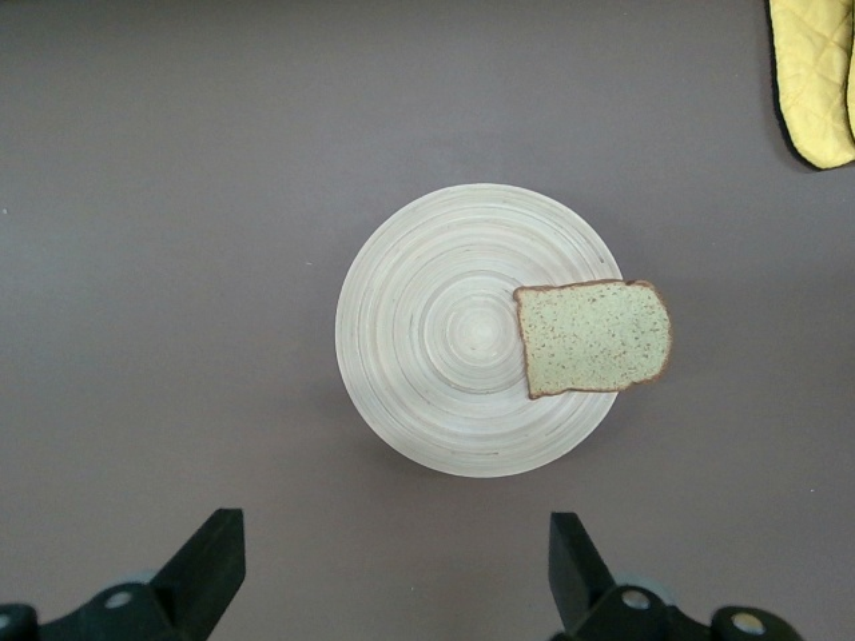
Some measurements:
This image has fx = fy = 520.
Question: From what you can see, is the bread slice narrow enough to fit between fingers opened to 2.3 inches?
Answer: no

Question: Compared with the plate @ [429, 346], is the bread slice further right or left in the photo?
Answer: right

